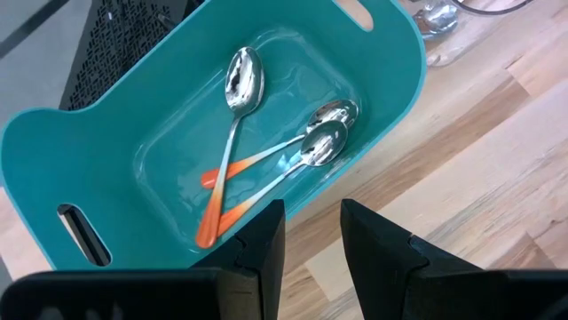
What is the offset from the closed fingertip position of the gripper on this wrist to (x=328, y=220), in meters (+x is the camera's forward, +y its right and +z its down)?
(0.172, 0.031, 0.037)

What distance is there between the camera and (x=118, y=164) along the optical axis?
28.9 cm

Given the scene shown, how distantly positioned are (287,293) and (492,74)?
0.954 feet

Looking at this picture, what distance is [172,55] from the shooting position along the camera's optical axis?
0.26 meters

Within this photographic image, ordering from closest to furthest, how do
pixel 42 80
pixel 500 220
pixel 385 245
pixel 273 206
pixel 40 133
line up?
pixel 385 245, pixel 273 206, pixel 40 133, pixel 500 220, pixel 42 80

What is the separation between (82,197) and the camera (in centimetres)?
24.4

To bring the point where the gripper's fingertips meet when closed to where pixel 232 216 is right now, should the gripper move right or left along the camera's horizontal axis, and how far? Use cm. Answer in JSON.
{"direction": "left", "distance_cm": 6.6}

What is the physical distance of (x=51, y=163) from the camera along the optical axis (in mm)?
230

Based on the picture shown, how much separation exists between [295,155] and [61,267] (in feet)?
0.67

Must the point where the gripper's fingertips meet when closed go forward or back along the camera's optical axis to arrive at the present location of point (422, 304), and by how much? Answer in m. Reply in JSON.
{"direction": "back", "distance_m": 0.055}

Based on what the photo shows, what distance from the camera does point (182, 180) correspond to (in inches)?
11.89

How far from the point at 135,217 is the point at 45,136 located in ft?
0.33

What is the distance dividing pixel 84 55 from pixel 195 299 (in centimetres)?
81.2

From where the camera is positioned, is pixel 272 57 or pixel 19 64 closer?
pixel 272 57

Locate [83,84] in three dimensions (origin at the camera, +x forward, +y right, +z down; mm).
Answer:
(650, -464, -181)

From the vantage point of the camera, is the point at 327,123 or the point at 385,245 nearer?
the point at 385,245

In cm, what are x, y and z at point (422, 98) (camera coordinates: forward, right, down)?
(28.1, 13.4, -6.4)

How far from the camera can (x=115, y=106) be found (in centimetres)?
25.8

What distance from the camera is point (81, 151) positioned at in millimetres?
253

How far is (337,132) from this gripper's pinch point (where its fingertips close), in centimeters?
16.2

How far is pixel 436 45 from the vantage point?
0.28m

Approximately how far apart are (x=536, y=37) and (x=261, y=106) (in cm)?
27.4

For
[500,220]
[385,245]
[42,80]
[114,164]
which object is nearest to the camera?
[385,245]

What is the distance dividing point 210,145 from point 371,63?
0.575 feet

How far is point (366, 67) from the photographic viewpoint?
0.802ft

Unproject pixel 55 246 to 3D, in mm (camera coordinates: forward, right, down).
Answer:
(202, -164, 59)

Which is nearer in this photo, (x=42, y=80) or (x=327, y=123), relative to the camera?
(x=327, y=123)
